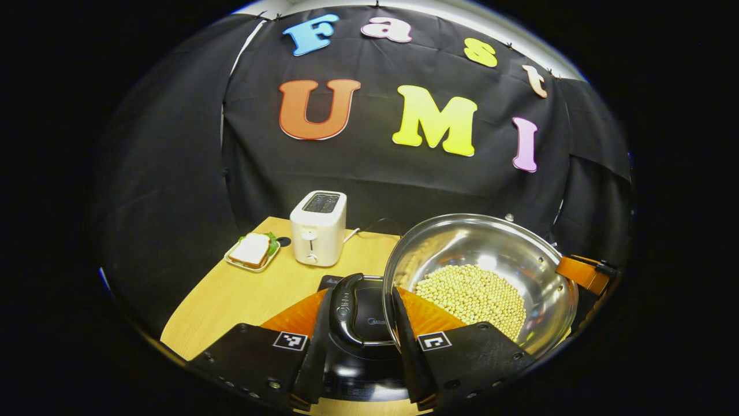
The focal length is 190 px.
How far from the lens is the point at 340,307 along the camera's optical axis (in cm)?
10.9

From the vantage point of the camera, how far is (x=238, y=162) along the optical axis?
60.5 centimetres

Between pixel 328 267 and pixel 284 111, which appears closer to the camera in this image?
pixel 328 267

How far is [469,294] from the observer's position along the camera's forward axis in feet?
0.550

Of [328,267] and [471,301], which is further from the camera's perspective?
[328,267]

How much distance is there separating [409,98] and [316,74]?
0.365 metres

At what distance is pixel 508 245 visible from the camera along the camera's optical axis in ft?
0.671

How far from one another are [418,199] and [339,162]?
339 mm

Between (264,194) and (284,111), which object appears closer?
(284,111)

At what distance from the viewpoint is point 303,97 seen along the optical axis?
52.4 centimetres

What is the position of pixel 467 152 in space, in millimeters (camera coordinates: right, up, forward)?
(411, 268, 631)

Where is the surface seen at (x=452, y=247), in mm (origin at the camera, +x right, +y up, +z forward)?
(115, -54, 221)

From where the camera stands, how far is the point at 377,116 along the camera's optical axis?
1.884 feet

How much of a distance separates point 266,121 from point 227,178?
30.6 centimetres

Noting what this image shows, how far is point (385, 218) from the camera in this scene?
28.62 inches

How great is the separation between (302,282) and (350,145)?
1.700ft

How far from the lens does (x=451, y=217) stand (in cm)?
21.9
